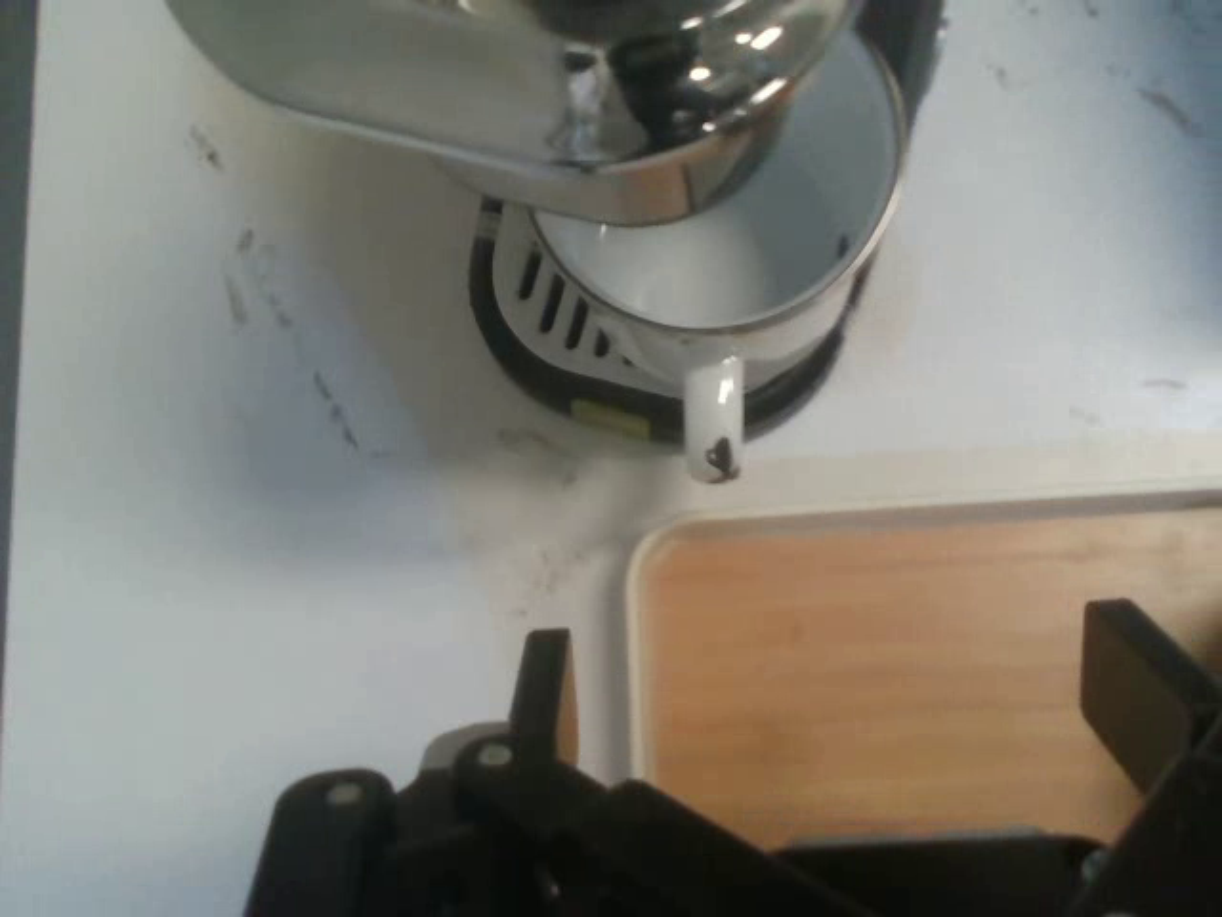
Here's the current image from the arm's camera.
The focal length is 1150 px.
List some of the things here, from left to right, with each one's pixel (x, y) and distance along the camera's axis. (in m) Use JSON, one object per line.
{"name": "white enamel mug", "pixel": [764, 274], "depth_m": 0.266}
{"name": "wooden tray", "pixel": [793, 679], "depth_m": 0.331}

